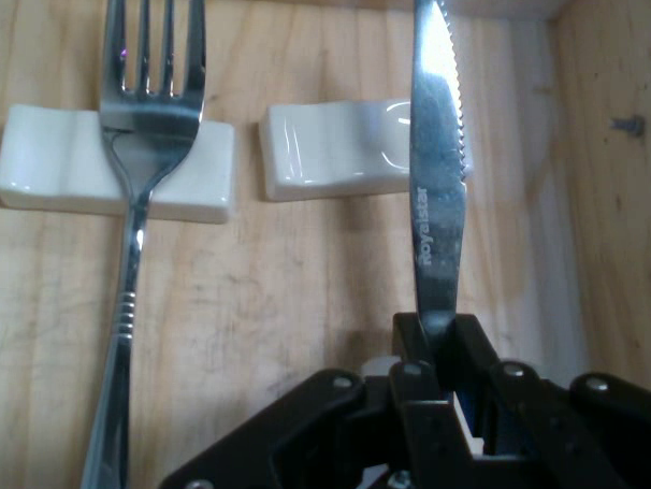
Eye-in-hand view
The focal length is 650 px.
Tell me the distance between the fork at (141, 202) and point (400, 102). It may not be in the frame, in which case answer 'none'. Roughly 3.9 inches in a straight line.
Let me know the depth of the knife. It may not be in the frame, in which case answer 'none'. Its depth is about 7.1 inches.
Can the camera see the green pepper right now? no
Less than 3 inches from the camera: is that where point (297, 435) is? no
